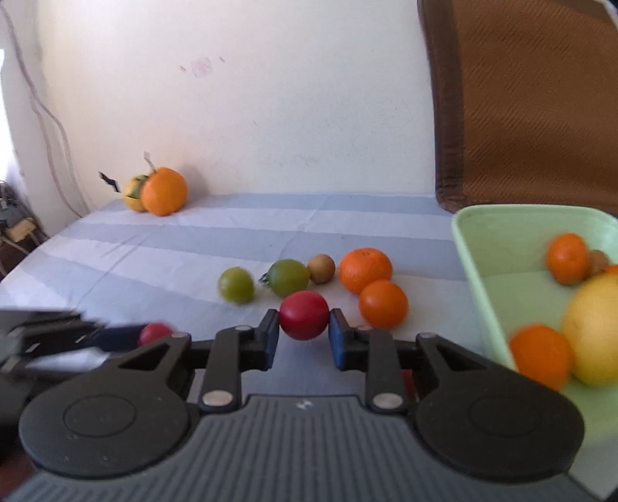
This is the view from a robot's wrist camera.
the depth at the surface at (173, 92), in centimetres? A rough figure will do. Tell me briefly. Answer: From where the picture was taken, the surface at (173, 92) is about 40 cm away.
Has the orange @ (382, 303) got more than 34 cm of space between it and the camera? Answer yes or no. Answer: No.
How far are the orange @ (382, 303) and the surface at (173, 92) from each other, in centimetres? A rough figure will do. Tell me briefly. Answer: The distance separating the orange @ (382, 303) and the surface at (173, 92) is roughly 46 cm.
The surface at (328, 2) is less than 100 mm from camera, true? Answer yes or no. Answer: No.
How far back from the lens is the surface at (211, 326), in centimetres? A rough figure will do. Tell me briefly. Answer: The surface at (211, 326) is at a depth of 20 cm.
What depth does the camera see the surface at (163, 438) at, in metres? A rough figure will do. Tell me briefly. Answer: The surface at (163, 438) has a depth from the camera of 0.04 m.
